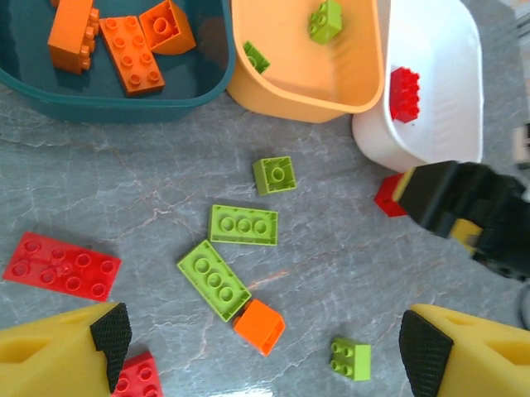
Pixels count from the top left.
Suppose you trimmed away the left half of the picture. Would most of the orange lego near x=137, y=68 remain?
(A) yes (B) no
(B)
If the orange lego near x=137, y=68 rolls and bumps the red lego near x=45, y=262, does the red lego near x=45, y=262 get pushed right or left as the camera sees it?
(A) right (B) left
(B)
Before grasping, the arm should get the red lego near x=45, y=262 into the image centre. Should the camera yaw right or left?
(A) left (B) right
(A)
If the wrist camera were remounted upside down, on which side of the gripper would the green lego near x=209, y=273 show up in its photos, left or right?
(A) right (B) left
(A)
